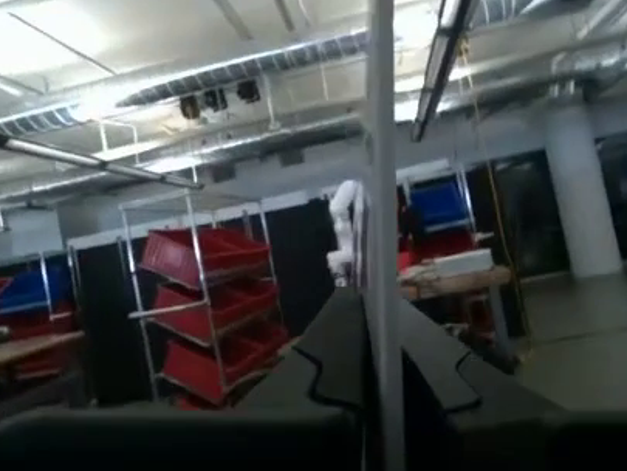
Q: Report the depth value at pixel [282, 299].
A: ~374.5 cm.
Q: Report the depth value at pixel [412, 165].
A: ~505.4 cm.
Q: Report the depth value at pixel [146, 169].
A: ~488.1 cm.
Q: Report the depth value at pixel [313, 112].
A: ~478.0 cm.
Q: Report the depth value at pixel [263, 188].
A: ~489.6 cm.
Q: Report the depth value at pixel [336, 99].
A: ~475.6 cm.
